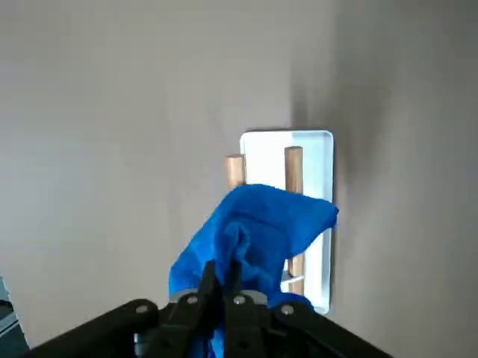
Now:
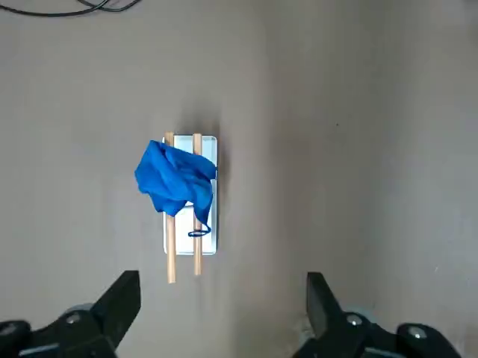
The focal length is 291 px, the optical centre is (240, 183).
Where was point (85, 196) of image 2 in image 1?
[147, 216]
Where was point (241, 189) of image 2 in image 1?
[378, 222]
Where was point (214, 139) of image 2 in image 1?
[329, 134]
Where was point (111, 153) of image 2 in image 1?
[170, 160]
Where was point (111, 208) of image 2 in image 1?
[179, 234]
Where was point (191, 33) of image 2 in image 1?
out of view
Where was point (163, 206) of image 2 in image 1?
hidden
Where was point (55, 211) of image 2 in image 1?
[119, 231]
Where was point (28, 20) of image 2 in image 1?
out of view
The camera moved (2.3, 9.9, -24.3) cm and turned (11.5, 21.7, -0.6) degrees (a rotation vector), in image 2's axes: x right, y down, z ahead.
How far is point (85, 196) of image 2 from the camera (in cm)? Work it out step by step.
Same point in image 1: (147, 216)
Lens distortion: small
Without the rotation = (147, 216) rotated by (-11.5, -21.7, 0.6) degrees = (-10, 292)
Shift in y = 292 − 196 = 96 px
Pixels from centre = 292 − 183 = 109 px
Depth = (focal length × move down − pixels from centre × move ahead) / shift = (291 × 9.9 − 109 × (-24.3)) / 96 = (2880.9 − (-2648.7)) / 96 = 5529.6 / 96 = 57.6 cm
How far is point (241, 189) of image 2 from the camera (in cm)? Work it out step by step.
Same point in image 1: (378, 222)
Lens distortion: small
Without the rotation = (378, 222) rotated by (-11.5, -21.7, 0.6) degrees = (261, 278)
Shift in y = 278 − 189 = 89 px
Pixels from centre = 278 − 183 = 95 px
Depth = (focal length × move down − pixels from centre × move ahead) / shift = (291 × 9.9 − 95 × (-24.3)) / 89 = (2880.9 − (-2308.5)) / 89 = 5189.4 / 89 = 58.3 cm
